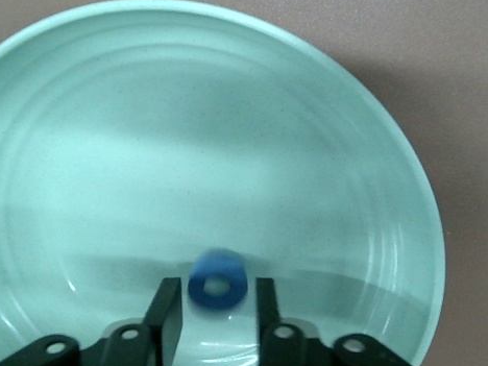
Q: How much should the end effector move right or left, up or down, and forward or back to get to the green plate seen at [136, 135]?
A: Should be 0.030 metres left, 0.068 metres up and 0.004 metres back.
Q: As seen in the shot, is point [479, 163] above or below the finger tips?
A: Point [479, 163] appears above the finger tips in the shot.
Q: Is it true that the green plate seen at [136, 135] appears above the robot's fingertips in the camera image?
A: Yes.
